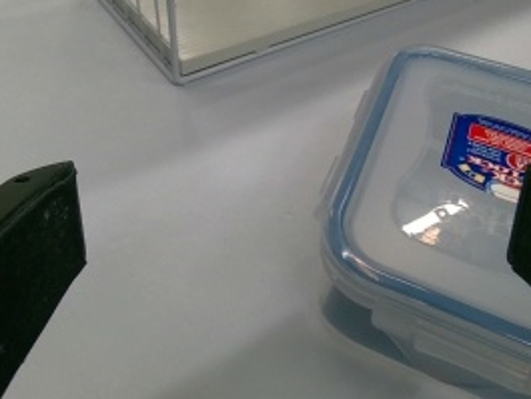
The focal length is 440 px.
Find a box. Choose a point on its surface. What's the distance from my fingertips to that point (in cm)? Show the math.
Where the fingertips would meet: at (289, 178), depth ≈ 11.2 cm
Box: at (427, 161), depth ≈ 14.4 cm
Forward = object depth - fingertip depth = 14.4 - 11.2 = 3.2 cm
Right of the fingertips ≈ 4.9 cm
Down from the fingertips ≈ -0.5 cm
Total distance = √(forward² + right² + down²) = √(3.2² + 4.9² + (-0.5)²) = 5.9 cm
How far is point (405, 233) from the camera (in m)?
0.12
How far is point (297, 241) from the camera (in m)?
0.18
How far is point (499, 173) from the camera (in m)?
0.14
